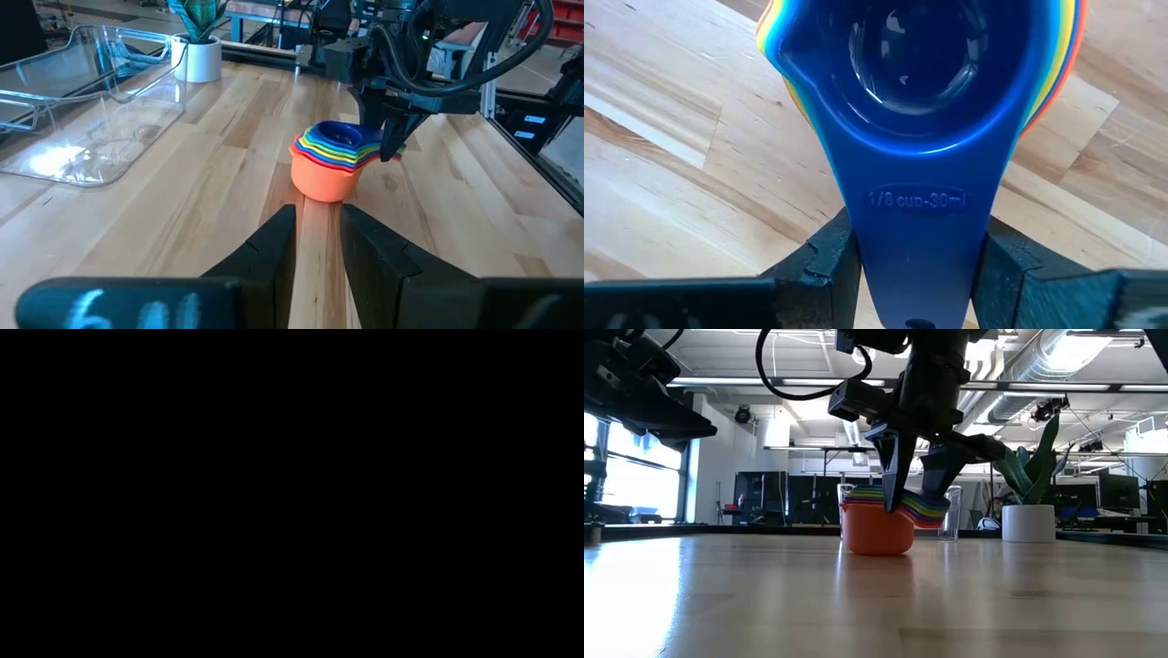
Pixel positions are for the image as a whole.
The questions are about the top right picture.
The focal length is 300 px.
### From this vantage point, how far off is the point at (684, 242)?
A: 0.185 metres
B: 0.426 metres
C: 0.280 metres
A

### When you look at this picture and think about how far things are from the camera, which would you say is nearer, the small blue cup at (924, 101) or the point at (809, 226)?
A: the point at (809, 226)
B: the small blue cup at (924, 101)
B

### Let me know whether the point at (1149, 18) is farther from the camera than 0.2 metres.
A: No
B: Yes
A

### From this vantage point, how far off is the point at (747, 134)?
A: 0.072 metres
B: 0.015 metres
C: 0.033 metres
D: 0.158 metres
D

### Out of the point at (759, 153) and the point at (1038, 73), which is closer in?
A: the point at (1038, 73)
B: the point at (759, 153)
A

